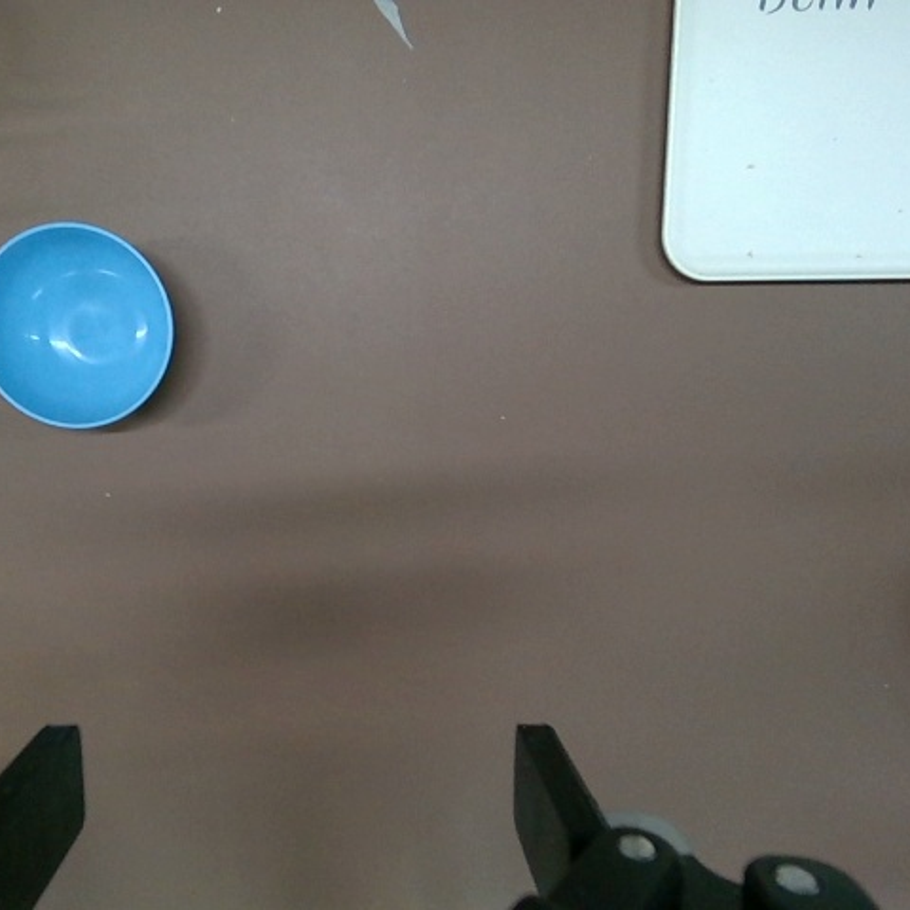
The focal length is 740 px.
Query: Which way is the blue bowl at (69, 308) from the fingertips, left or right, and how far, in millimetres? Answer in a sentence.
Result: The horizontal offset in the image from the tool tip to the blue bowl at (69, 308) is 188 mm left.
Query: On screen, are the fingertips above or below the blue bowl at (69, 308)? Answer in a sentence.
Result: The fingertips appear below the blue bowl at (69, 308) in the photo.
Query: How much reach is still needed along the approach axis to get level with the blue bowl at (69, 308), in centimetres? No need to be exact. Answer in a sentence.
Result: Along the gripper's pointing direction, the blue bowl at (69, 308) lies ahead of the fingertips by 37 cm.
